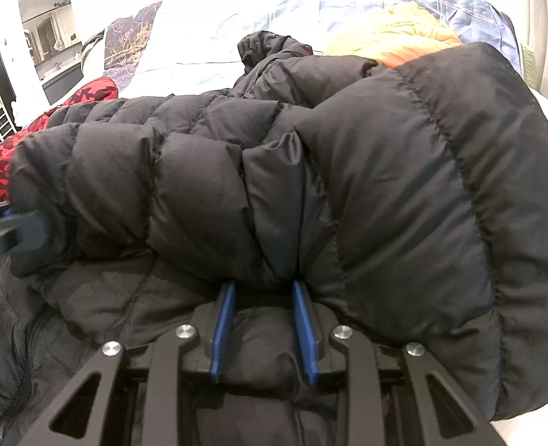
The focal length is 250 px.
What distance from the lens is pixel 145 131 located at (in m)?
0.115

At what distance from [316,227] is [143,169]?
8.8cm

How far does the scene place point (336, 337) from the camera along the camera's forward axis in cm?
7.6

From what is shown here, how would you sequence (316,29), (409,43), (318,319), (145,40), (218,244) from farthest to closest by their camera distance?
1. (145,40)
2. (316,29)
3. (409,43)
4. (218,244)
5. (318,319)

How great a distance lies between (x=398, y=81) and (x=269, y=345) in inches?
5.25

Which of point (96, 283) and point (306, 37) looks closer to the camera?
point (96, 283)

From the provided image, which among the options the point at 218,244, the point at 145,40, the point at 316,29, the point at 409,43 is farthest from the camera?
the point at 145,40

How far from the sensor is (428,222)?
76 millimetres

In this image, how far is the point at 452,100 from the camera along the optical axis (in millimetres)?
69

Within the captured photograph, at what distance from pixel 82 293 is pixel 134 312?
43 mm

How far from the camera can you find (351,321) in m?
0.099

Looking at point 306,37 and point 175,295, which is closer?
point 175,295

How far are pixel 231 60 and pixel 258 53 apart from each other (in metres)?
0.518

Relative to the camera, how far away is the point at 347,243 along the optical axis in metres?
0.097

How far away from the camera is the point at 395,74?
97 mm

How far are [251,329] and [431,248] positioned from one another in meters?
0.083

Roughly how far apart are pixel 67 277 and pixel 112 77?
51.07 inches

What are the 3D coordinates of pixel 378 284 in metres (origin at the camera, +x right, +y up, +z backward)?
(0.041, -0.023, -0.088)

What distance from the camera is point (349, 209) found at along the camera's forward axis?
0.094 m

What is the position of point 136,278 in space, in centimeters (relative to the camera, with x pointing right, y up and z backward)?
(-7.5, -3.0, -11.9)

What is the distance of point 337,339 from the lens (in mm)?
75

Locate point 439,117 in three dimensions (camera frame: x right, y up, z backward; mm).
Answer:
(68, 43, -77)

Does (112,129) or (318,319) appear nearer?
(318,319)
